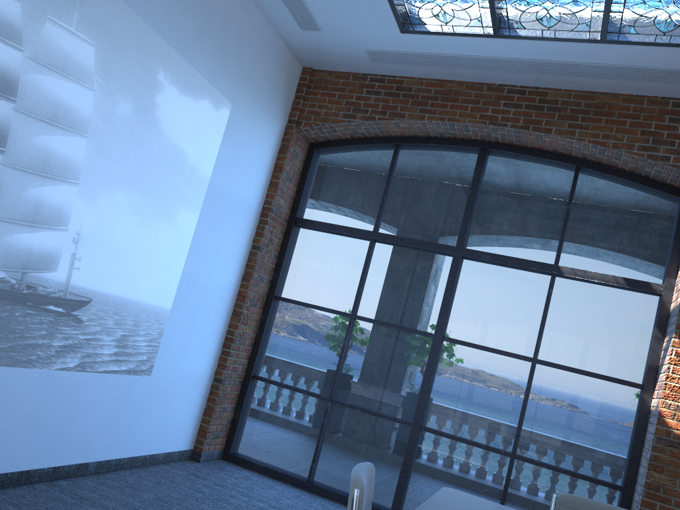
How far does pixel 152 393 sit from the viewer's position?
4.79m

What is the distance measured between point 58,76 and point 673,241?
4.73 m

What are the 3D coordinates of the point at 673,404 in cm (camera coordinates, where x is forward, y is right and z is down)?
(431, 245, 93)

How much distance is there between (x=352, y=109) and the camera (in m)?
5.71

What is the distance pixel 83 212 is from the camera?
3.76 meters

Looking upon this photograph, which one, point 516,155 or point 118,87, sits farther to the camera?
point 516,155

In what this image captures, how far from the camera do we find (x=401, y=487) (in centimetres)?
524

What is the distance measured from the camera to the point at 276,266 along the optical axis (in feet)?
19.9

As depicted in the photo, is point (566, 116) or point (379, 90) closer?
point (566, 116)

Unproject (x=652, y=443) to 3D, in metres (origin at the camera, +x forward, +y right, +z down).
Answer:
(4.31, 2.29, 1.21)

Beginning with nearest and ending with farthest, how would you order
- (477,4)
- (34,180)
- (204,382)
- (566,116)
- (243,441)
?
(34,180) → (477,4) → (566,116) → (204,382) → (243,441)

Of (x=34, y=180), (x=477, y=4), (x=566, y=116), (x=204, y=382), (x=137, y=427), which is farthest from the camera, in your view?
(x=204, y=382)

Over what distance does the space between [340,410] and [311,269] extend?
1440 mm

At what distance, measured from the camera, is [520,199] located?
17.9ft

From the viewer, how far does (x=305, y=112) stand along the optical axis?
588 centimetres

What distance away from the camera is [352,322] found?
226 inches

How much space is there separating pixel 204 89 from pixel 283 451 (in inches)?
134

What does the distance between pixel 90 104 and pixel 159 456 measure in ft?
9.67

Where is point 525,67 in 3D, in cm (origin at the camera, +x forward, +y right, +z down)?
(487, 154, -175)

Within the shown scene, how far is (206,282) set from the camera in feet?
17.0

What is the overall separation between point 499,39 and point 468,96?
776 millimetres

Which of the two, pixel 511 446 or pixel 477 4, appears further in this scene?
pixel 511 446

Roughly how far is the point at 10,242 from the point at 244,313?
260 cm
